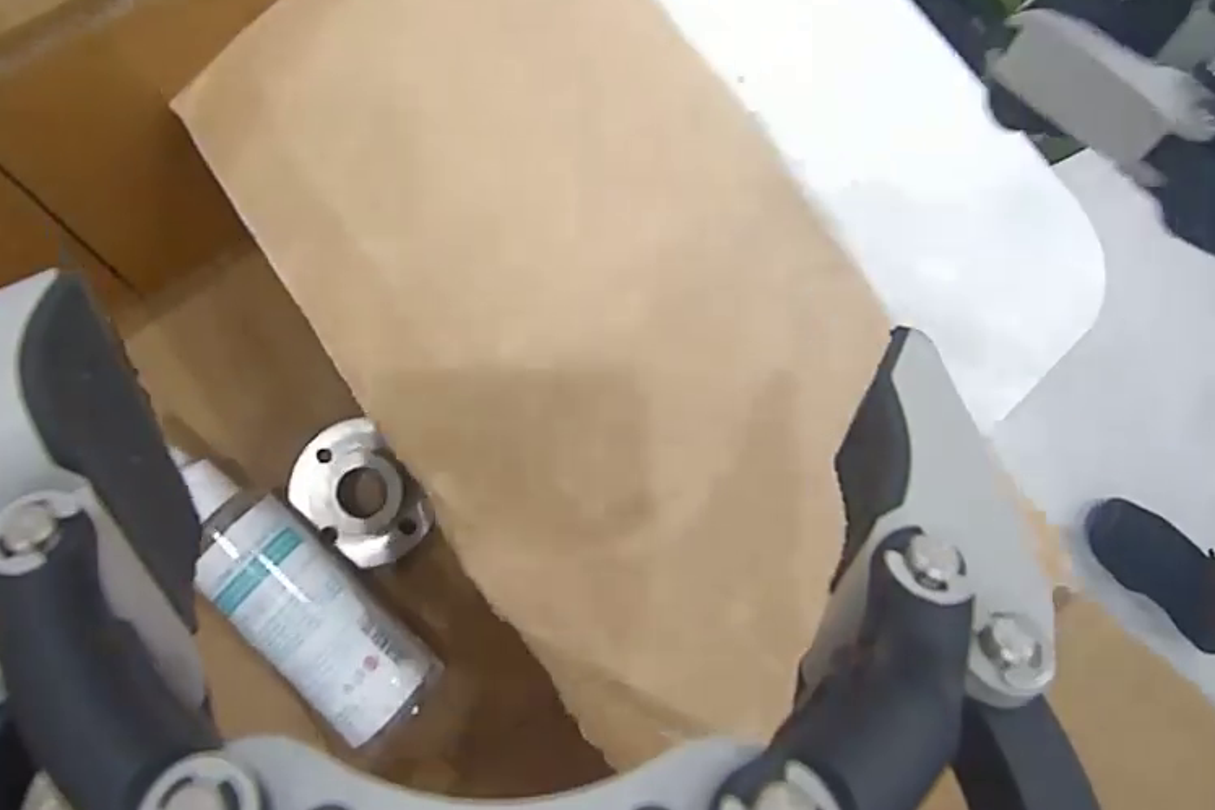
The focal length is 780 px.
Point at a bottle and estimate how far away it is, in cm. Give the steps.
Position in the image: (285, 591)
Opposite edges: (245, 638), (334, 553)
Size in the image = sqrt((334 - 245)^2 + (638 - 553)^2) = 123 px
True size ≈ 3.9 cm
Distance = focal length * true size / size in the image = 780 * 3.9 / 123 = 24.7 cm
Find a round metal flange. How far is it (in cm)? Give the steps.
Position in the image: (350, 484)
Opposite edges: (314, 438), (398, 557)
Size in the image = sqrt((398 - 314)^2 + (557 - 438)^2) = 146 px
True size ≈ 5.5 cm
Distance = focal length * true size / size in the image = 780 * 5.5 / 146 = 29.4 cm
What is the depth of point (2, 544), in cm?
8.0
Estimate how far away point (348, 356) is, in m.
0.197
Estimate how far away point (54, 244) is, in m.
0.236
